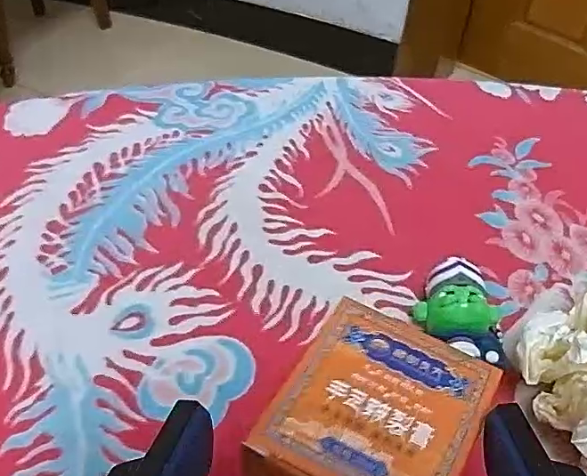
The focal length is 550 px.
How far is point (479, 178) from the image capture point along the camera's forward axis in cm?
24.9

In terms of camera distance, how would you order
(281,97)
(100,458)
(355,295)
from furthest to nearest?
(281,97) → (355,295) → (100,458)

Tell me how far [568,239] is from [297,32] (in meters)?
1.325

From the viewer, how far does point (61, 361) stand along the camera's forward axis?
0.553 feet

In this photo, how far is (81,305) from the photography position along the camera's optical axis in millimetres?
185

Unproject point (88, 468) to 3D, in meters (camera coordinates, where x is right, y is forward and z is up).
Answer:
(-0.062, 0.143, -0.066)

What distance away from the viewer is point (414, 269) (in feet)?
0.673

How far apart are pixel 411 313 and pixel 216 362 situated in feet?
0.229

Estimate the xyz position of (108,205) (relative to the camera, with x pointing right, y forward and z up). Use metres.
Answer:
(-0.077, 0.221, 0.014)

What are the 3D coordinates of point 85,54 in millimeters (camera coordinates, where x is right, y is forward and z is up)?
(-612, 1458, 533)

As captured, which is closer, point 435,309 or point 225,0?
point 435,309

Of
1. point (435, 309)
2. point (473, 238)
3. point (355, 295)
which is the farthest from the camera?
point (473, 238)

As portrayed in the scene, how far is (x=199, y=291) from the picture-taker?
0.631 ft

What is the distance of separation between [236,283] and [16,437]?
94 millimetres

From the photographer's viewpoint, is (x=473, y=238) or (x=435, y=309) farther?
(x=473, y=238)

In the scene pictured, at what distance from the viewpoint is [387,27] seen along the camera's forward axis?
50.77 inches

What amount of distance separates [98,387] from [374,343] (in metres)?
0.092

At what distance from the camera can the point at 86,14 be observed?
1653mm

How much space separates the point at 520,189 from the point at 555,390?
124 mm

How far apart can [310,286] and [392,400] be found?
8.5 centimetres

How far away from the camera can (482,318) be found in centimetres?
17.0

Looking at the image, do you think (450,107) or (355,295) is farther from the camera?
(450,107)

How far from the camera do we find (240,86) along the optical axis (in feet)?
0.948
